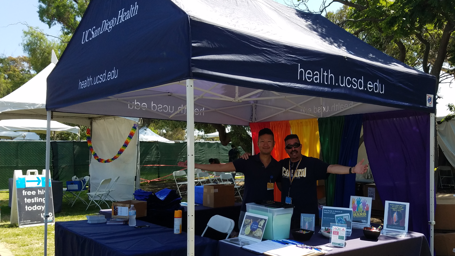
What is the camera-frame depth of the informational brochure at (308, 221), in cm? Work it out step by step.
Edge pixels: (307, 213), (307, 230)
True size parallel to the image plane ≈ 14.2 cm
Apparent size = 230 − 213 = 17 px
Focal length ≈ 410 px
Distance from the camera = focal length × true size / apparent size = 410 × 14.2 / 17 = 342.5 cm
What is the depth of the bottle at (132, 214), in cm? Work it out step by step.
Edge pixels: (132, 204), (132, 226)
True size parallel to the image plane ≈ 21.5 cm
Apparent size = 226 − 204 = 22 px
Distance from the camera = focal length × true size / apparent size = 410 × 21.5 / 22 = 400.7 cm
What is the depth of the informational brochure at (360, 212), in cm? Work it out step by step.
Edge pixels: (360, 196), (360, 228)
True size parallel to the image plane ≈ 30.2 cm
Apparent size = 228 − 196 = 32 px
Distance from the camera = focal length × true size / apparent size = 410 × 30.2 / 32 = 386.9 cm
